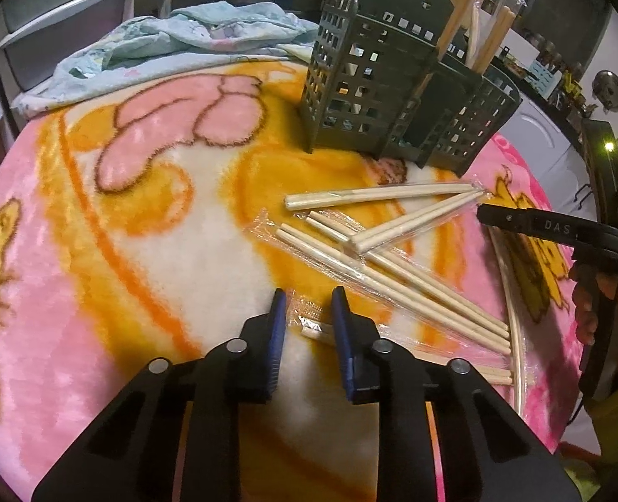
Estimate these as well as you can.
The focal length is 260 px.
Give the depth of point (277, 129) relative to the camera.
around 18.4 cm

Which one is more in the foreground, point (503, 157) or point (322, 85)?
point (322, 85)

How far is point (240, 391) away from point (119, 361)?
around 6.7 cm

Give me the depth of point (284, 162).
around 16.6 cm

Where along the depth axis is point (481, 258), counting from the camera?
around 17.7 cm

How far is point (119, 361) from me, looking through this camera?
around 8.4 cm

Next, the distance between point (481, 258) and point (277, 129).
around 19.6 cm

